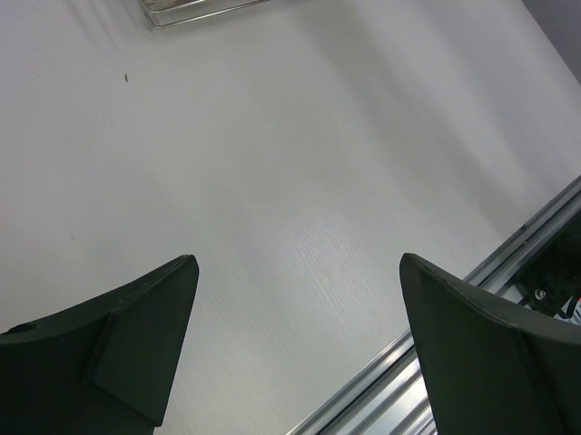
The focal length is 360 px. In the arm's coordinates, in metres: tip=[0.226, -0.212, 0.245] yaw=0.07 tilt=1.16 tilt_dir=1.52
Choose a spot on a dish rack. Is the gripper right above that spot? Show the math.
Dish rack: at (164, 14)
Spot straight below the gripper: (240, 295)
Gap right in the image ≈ -0.103 m
Gap up in the image ≈ 0.313 m
Image right, in the arm's axes = (cos(yaw), sin(yaw)) = (cos(0.07), sin(0.07)) = (0.998, 0.070)
Image up, in the arm's axes = (-sin(yaw), cos(yaw)) = (-0.070, 0.998)
Move = gap right × image right + gap up × image up = -0.103 × (0.998, 0.070) + 0.313 × (-0.070, 0.998) = (-0.125, 0.305) m
New position = tip + move = (0.226, -0.212) + (-0.125, 0.305) = (0.101, 0.093) m
Length of the move = √((-0.125)² + 0.305²) = 0.330 m
Lined up (within 0.02 m)? 0.330 ≥ 0.02, so no
